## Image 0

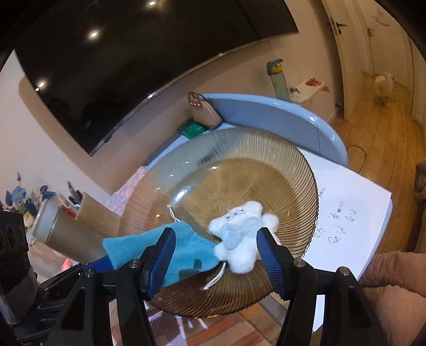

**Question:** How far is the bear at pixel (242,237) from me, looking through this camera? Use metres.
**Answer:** Approx. 0.168 metres

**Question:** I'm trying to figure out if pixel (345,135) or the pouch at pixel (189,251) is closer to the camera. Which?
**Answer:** The pouch at pixel (189,251)

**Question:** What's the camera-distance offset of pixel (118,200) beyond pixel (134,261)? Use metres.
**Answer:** Approx. 0.336 metres

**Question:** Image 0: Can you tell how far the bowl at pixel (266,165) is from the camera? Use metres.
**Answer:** Approx. 0.265 metres

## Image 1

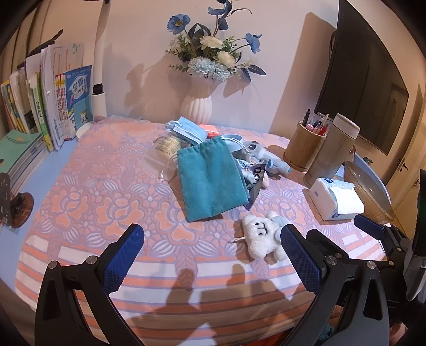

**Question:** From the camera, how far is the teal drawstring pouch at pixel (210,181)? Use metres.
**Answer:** Approx. 0.250 metres

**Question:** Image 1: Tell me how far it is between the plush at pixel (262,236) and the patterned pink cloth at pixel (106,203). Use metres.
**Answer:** Approx. 0.237 metres

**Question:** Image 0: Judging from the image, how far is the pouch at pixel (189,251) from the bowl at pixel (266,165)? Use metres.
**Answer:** Approx. 0.181 metres

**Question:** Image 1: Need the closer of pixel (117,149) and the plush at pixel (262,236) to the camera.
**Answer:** The plush at pixel (262,236)

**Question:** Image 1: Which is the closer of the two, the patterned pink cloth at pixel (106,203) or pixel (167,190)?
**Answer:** The patterned pink cloth at pixel (106,203)

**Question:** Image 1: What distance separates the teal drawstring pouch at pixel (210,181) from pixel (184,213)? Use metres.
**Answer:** Approx. 0.064 metres

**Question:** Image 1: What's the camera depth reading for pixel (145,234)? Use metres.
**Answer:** Approx. 0.200 metres

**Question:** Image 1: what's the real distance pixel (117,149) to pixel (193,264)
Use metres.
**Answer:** Approx. 0.282 metres

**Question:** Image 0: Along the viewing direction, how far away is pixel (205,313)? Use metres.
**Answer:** Approx. 0.112 metres

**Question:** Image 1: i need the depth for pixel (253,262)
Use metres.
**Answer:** Approx. 0.199 metres

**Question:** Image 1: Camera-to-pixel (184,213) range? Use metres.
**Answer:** Approx. 0.241 metres

